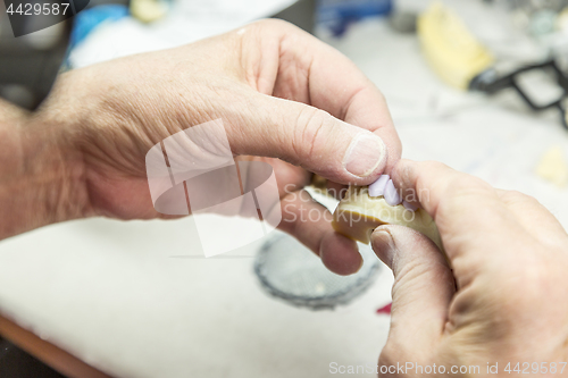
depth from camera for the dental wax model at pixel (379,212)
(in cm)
24.9cm.

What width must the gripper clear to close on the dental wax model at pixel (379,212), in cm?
4.0cm.

